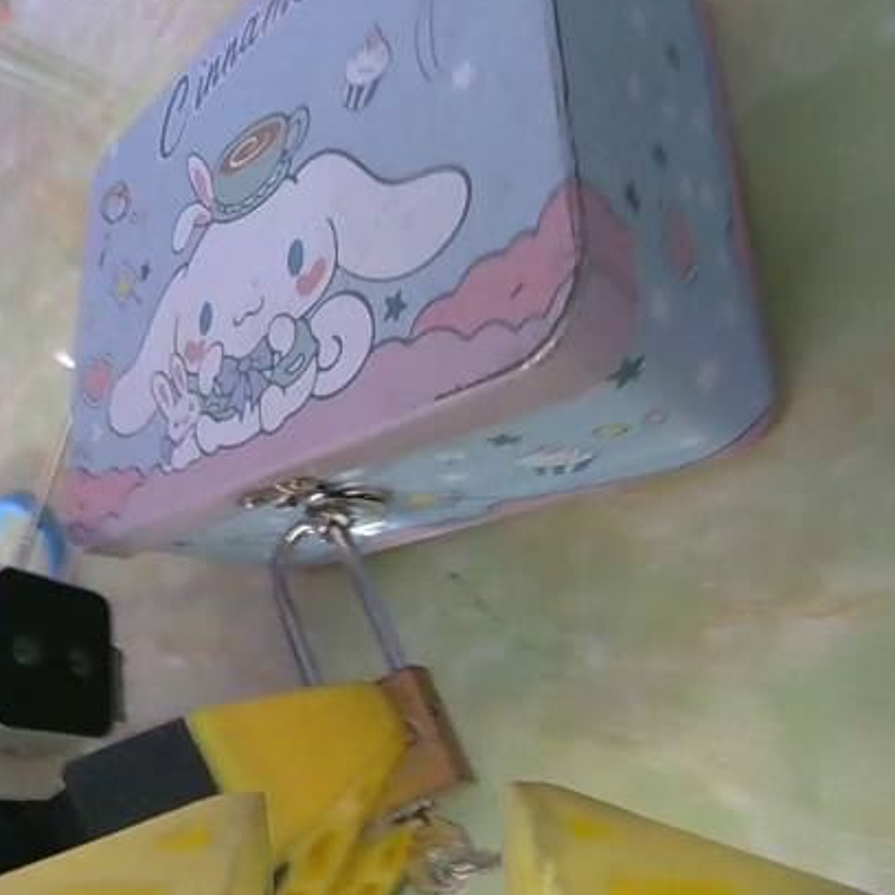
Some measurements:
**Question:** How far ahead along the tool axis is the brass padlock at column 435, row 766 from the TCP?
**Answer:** Around 60 mm.

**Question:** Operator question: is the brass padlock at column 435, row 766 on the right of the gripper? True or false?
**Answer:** True.

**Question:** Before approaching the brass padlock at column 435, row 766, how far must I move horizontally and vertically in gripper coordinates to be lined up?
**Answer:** Right 11 mm and down 45 mm.

